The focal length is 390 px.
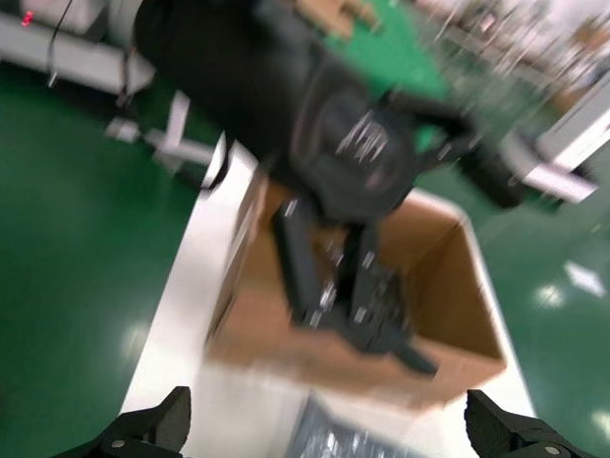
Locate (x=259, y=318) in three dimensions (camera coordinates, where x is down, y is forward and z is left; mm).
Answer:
(86, 369, 43)

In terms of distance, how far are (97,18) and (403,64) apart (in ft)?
4.336

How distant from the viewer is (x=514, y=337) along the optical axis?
70.75 inches

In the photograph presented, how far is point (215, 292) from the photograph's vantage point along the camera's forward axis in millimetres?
525

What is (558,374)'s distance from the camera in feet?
5.736

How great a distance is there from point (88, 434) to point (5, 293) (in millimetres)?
457

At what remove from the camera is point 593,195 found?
11.603 feet

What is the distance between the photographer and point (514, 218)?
2577mm

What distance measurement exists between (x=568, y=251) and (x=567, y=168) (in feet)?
2.085

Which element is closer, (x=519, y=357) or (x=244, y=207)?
(x=244, y=207)

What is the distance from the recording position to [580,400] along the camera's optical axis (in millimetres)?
1700

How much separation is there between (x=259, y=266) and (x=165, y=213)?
3.195 feet

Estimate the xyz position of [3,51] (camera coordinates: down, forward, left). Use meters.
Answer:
(-0.697, 1.503, 1.184)

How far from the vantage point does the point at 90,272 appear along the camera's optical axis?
1.174m

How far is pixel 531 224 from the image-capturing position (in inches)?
103.17

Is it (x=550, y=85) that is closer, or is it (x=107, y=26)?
(x=107, y=26)

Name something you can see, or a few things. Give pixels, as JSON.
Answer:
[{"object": "bag", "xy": [353, 441]}]

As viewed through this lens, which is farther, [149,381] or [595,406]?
[595,406]
